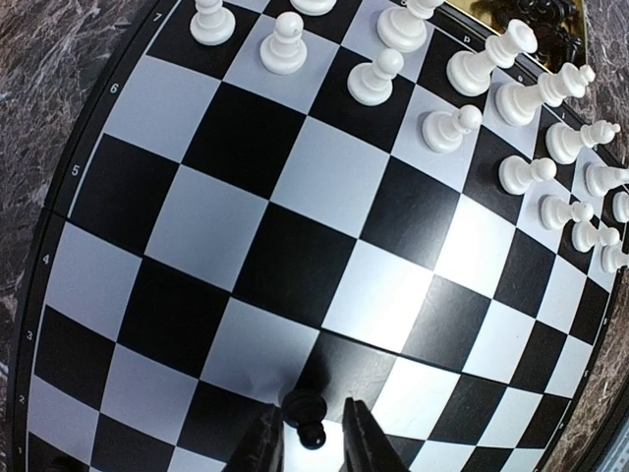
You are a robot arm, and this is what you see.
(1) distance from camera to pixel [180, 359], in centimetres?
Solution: Somewhere near 10.3 cm.
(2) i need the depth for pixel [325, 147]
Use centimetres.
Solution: Roughly 10.9 cm from the viewpoint.
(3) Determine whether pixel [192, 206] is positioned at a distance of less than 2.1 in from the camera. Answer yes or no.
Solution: no
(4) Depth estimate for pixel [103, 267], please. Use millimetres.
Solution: Estimated at 99 mm.
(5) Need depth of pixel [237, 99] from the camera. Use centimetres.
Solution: That's 10.4 cm.
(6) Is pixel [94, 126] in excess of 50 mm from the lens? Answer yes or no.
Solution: yes
